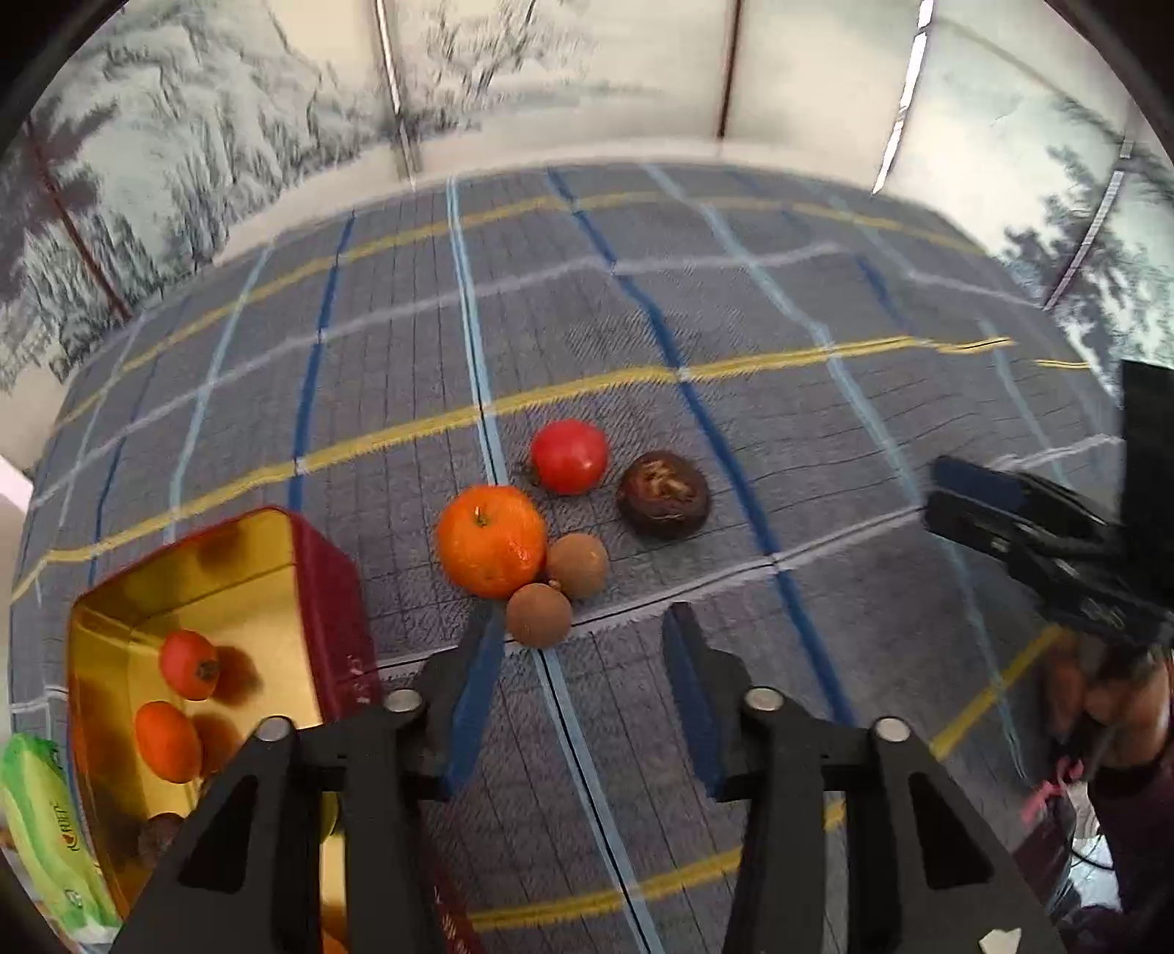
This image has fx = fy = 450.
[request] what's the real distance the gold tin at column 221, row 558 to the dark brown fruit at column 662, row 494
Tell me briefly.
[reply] Approximately 19.0 cm.
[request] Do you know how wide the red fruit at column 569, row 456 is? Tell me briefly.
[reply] 3.3 cm or so.
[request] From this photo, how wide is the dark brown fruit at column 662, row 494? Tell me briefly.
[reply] Something like 3.8 cm.
